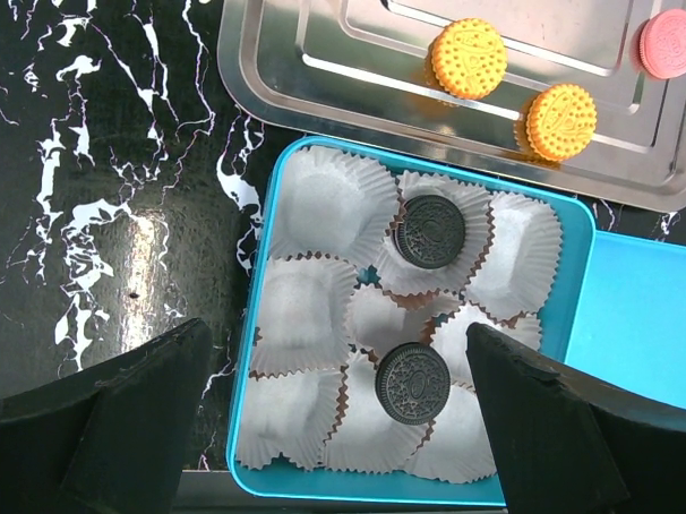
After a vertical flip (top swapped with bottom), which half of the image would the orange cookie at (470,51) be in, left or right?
Right.
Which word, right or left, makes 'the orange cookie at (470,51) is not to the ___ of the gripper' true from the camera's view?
Left.
